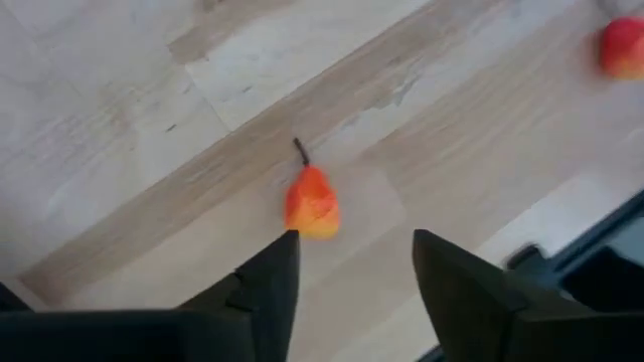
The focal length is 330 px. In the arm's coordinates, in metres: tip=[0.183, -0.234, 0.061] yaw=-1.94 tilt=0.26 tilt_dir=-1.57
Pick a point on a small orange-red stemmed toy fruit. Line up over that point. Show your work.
Small orange-red stemmed toy fruit: at (312, 215)
Spot straight below the gripper: (318, 195)
Error right in the picture ≈ -0.004 m
Error up in the picture ≈ -0.009 m
Picture right, in the arm's axes = (cos(yaw), sin(yaw)) = (cos(-1.94), sin(-1.94)) = (-0.361, -0.933)
Picture up, in the arm's axes = (-sin(yaw), cos(yaw)) = (0.933, -0.361)
Move = error right * picture right + error up * picture up = -0.004 * (-0.361, -0.933) + (-0.009) * (0.933, -0.361) = (-0.007, 0.007) m
Goal = tip + move = (0.183, -0.234) + (-0.007, 0.007) = (0.176, -0.227) m
Length of the move = sqrt((-0.007)^2 + 0.007^2) = 0.010 m
Lined up to begin with (within 0.02 m)? 0.010 < 0.02, so yes
